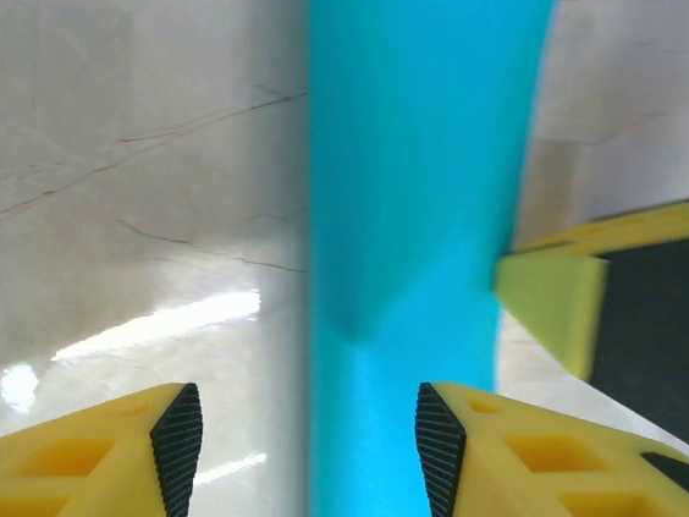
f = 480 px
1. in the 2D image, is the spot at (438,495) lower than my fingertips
yes
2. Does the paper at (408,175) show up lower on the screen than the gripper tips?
no
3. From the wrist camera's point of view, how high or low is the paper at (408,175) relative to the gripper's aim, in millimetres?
up: 27
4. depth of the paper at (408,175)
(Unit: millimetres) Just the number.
131
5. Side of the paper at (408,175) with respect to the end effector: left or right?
right
